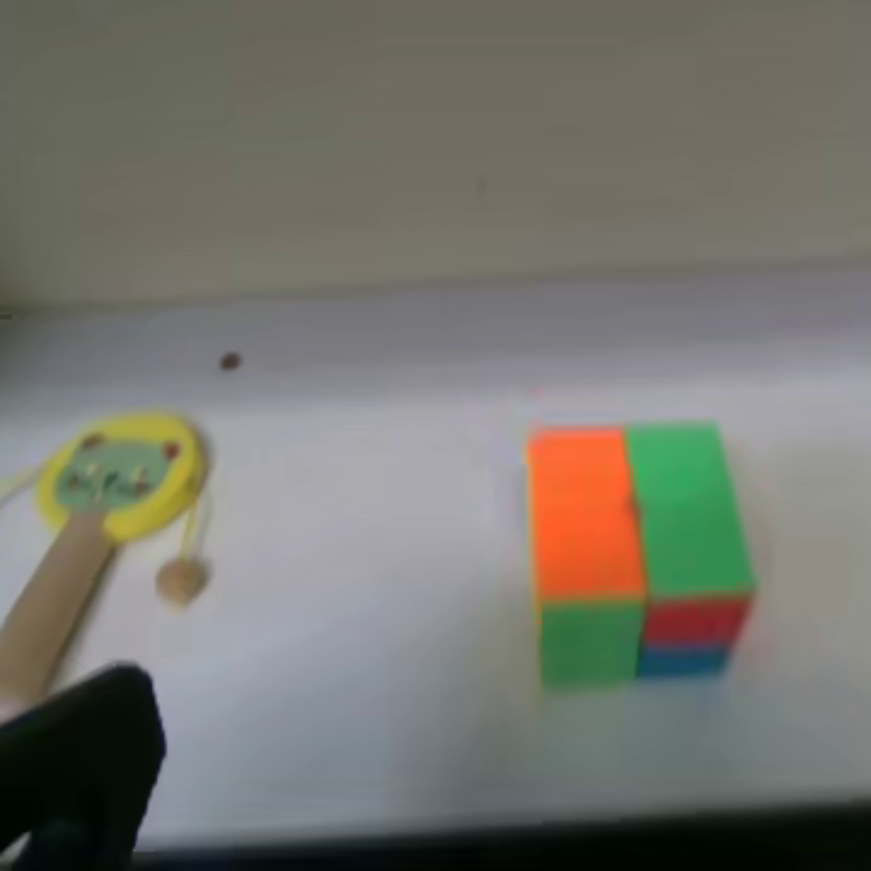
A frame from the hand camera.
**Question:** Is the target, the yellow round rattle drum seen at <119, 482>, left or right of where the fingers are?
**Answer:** left

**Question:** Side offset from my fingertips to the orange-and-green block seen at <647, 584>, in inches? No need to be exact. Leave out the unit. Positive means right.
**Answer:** 1

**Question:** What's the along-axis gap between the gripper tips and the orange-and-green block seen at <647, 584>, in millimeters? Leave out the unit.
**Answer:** 76

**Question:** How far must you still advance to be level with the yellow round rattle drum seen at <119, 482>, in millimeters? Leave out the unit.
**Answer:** 148

